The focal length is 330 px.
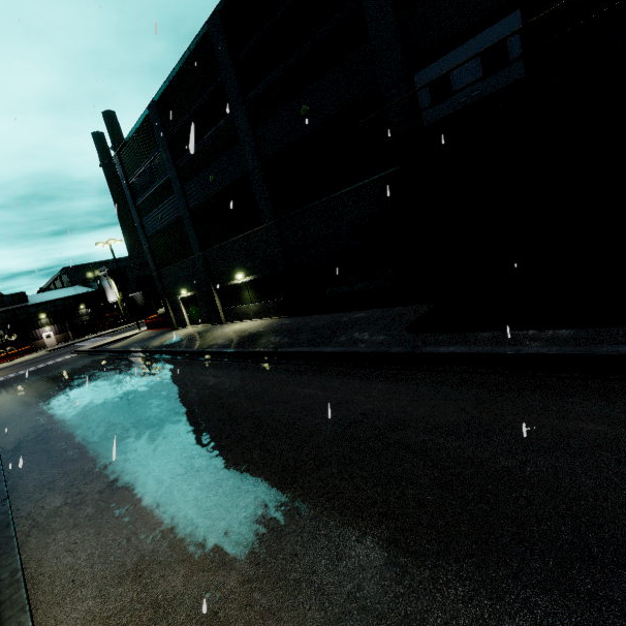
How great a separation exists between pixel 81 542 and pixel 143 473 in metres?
1.44

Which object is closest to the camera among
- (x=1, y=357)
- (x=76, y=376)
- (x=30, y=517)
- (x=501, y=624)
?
(x=501, y=624)

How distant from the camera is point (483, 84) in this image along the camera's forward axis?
9.64 m

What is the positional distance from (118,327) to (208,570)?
60354 millimetres

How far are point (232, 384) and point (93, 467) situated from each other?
12.3 ft

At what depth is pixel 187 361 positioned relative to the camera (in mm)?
14699

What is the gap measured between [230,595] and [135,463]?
4.18 meters

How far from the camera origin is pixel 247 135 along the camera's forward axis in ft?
53.4

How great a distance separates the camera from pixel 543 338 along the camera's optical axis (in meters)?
7.42

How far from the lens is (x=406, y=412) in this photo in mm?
5643

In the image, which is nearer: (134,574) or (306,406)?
(134,574)

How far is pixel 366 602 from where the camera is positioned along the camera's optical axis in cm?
285

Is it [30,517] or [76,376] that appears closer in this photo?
[30,517]

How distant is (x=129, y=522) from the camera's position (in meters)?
4.74

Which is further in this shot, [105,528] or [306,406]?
[306,406]

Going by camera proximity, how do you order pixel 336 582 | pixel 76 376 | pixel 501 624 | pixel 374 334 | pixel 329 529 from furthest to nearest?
pixel 76 376
pixel 374 334
pixel 329 529
pixel 336 582
pixel 501 624

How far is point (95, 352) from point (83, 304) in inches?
1608

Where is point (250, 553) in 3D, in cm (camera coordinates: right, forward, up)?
(-69, 366, -264)

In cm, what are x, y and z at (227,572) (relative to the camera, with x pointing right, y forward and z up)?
(-89, 350, -272)

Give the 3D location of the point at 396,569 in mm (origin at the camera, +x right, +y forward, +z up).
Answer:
(758, 3060, -2345)

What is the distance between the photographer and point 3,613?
366 centimetres

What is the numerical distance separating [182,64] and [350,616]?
936 inches

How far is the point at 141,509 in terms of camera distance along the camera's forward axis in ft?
16.2
